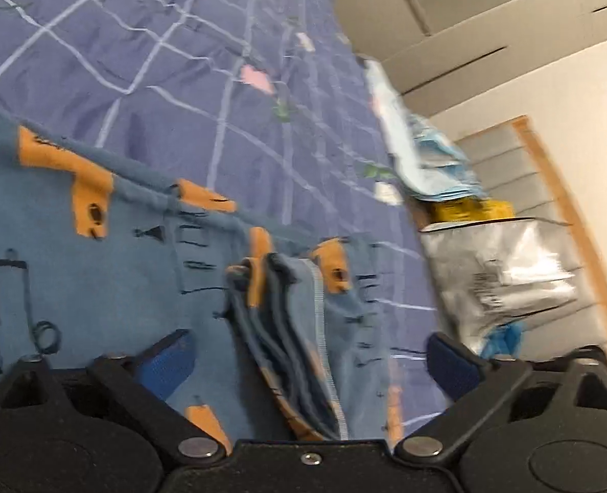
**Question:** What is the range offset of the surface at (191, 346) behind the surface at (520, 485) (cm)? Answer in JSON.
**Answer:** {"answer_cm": 9.2}

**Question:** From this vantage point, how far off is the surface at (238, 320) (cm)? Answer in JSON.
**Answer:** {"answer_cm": 17.0}

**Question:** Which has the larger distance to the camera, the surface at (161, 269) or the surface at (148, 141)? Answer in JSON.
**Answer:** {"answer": "surface at (148, 141)"}

